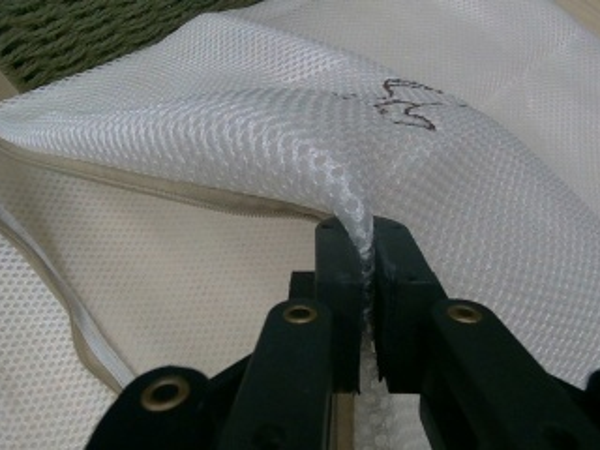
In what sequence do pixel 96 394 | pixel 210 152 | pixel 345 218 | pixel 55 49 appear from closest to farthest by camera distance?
1. pixel 345 218
2. pixel 210 152
3. pixel 96 394
4. pixel 55 49

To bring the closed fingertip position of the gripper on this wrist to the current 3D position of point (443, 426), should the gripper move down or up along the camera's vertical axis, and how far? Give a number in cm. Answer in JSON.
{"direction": "down", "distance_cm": 2.7}

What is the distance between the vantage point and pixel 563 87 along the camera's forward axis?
0.954ft

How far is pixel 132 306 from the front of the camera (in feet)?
0.741

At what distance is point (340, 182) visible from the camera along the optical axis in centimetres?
10.3

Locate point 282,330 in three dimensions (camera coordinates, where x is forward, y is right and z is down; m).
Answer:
(0.067, -0.003, 0.017)

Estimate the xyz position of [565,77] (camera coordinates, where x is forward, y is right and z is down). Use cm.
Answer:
(29.4, 20.0, -11.1)

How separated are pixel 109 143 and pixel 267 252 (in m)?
0.109

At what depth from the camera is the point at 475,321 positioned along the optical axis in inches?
2.64

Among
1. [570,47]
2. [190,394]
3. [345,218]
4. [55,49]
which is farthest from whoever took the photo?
[570,47]

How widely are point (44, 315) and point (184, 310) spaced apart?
7.2 cm

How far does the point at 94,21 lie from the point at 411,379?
27.0 centimetres

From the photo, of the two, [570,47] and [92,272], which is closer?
[92,272]

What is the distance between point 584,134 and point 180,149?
0.920 feet

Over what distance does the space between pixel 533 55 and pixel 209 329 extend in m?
0.306

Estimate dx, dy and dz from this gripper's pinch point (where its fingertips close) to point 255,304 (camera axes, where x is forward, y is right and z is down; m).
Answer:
(0.115, -0.039, 0.038)

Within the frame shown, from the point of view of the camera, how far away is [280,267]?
23.6 cm

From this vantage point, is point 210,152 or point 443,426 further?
point 210,152

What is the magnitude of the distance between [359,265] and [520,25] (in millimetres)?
326

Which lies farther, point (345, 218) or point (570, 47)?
point (570, 47)

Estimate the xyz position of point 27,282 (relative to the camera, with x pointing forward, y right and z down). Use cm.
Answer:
(22.7, -14.7, 3.1)

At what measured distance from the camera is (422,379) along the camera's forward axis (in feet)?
0.245

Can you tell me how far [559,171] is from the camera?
26.4 cm

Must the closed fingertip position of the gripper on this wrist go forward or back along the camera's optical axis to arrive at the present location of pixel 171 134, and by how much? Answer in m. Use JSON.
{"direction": "forward", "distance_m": 0.023}

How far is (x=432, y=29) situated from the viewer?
314mm

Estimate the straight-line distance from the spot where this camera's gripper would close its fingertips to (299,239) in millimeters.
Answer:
133

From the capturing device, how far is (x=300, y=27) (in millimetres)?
317
